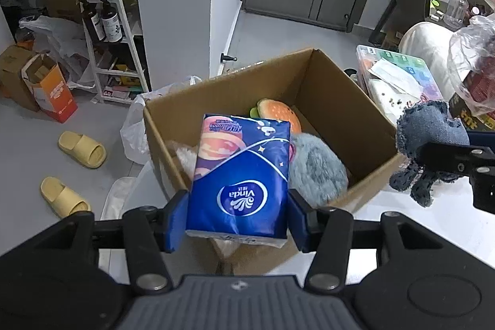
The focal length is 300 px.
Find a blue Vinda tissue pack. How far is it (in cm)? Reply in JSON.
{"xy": [240, 174], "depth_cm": 14.9}
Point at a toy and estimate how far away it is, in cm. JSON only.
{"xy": [426, 138], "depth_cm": 16.8}
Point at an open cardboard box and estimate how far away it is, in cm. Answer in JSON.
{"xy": [345, 83], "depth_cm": 29.9}
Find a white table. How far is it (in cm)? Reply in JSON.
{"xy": [452, 229], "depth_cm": 29.6}
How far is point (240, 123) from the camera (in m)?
0.166
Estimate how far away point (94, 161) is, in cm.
105.4
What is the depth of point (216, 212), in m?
0.139
